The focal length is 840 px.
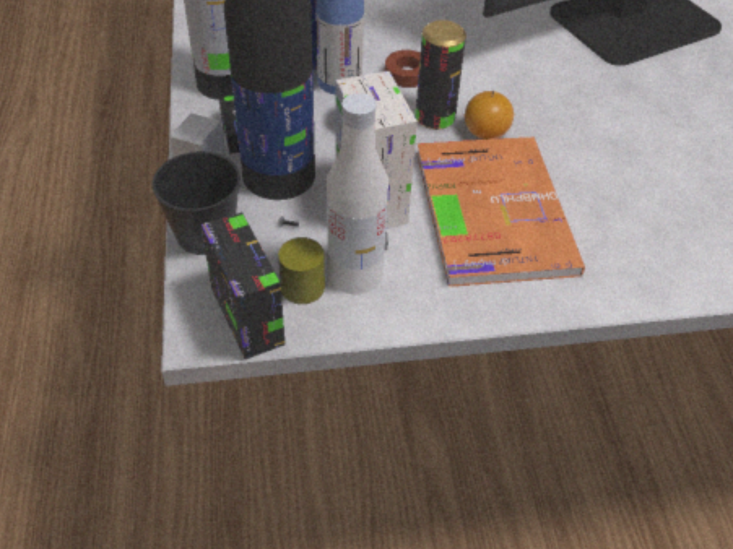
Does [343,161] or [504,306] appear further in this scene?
[504,306]

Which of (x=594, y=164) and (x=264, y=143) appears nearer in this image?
(x=264, y=143)

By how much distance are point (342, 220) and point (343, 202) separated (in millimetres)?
25

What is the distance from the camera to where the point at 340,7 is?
1021mm

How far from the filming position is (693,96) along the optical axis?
1.14 metres

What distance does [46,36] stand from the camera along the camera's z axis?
2293 mm

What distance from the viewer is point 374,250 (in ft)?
2.80

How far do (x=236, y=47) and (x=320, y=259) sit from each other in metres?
0.23

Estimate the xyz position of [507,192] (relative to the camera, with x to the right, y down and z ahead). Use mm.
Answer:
(166, -96, 981)

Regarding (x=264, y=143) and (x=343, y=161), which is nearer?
(x=343, y=161)

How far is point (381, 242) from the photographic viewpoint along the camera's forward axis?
854mm

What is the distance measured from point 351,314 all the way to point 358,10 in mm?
402

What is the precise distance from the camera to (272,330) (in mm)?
822

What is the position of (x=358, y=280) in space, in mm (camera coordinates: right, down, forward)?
(-9, 6, 878)

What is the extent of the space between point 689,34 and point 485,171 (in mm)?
460

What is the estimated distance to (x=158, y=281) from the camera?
173.3 centimetres

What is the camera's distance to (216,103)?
3.616 feet

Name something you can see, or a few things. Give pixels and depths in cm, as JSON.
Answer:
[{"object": "can", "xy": [439, 73], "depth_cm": 100.7}, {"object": "bottle", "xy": [272, 70], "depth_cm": 84.7}, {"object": "book", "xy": [496, 213], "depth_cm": 95.7}, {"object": "cylinder", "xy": [301, 270], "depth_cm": 84.5}]
